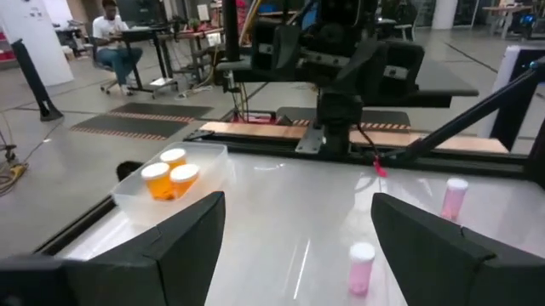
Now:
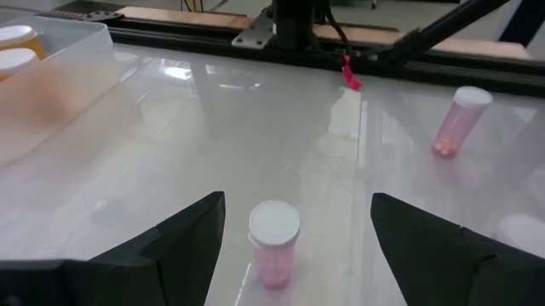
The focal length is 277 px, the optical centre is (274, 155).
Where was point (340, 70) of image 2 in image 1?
[372, 165]
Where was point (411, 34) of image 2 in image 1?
[418, 141]
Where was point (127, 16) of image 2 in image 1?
[214, 131]
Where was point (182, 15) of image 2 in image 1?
[249, 128]
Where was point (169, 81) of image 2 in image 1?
[258, 177]
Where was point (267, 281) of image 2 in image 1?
[354, 292]
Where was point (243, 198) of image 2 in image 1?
[328, 249]
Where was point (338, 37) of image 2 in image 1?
[367, 142]
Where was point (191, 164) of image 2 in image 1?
[290, 230]
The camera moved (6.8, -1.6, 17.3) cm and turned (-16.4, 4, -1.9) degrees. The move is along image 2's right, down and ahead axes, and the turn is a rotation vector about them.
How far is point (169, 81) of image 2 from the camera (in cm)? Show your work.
Same point in image 1: (258, 177)
Lens distortion: small
Corrected for the turn = (258, 177) rotated by (16.4, -4, 1.9) degrees = (238, 96)
Parallax in x = 238 - 169 = 69 px
Pixels from centre = 238 - 274 = -36 px
Depth = (focal length * move right - pixels from centre * move ahead) / parallax = (277 * 6.8 - (-36) * 17.3) / 69 = (1883.6 - (-622.8)) / 69 = 2506.4 / 69 = 36.3 cm
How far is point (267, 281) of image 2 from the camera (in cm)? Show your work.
Same point in image 1: (354, 292)
Lens distortion: small
Corrected for the turn = (354, 292) rotated by (16.4, -4, 1.9) degrees = (324, 204)
Parallax in y = 204 - 281 = -77 px
Pixels from centre = 204 - 155 = 49 px
Depth = (focal length * move down - pixels from centre * move ahead) / parallax = (277 * (-1.6) - 49 * 17.3) / (-77) = (-443.2 - 847.7) / (-77) = -1290.9 / (-77) = 16.8 cm
